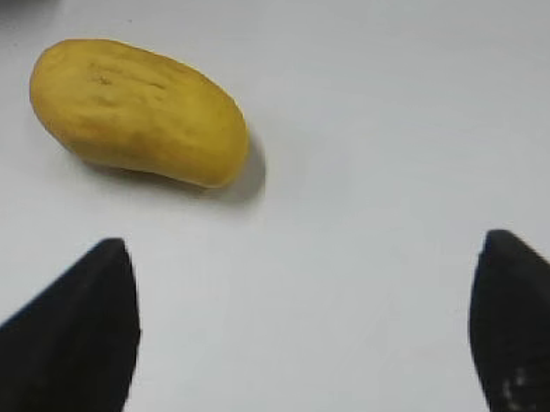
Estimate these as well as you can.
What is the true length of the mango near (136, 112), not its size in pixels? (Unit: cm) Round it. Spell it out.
ten centimetres
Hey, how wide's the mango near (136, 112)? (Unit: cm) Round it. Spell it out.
six centimetres
